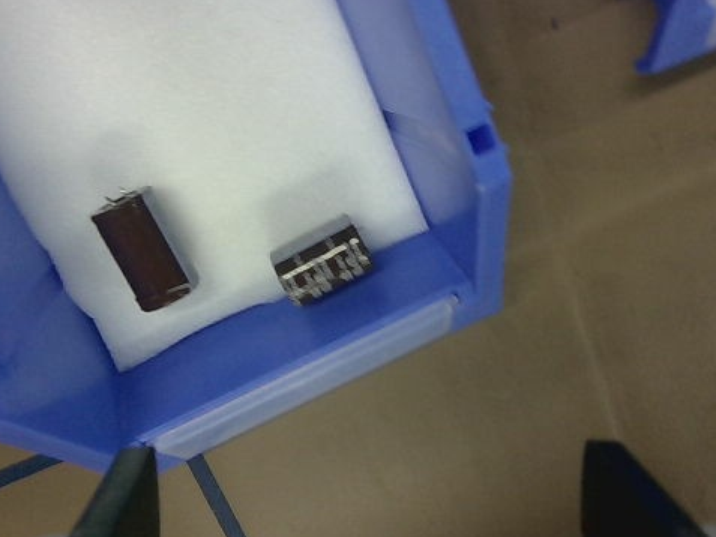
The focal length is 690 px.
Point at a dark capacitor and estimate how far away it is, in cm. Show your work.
Location: (153, 270)
Opposite edges: (117, 199), (169, 304)
Size in pixels = √((169 − 117)² + (304 − 199)²) = 117 px
Actual size ≈ 5.5 cm
Depth = focal length × actual size ÷ size in pixels = 690 × 5.5 ÷ 117 = 32.4 cm
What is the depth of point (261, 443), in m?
0.40
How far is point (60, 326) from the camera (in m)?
0.31
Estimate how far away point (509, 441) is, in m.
0.42
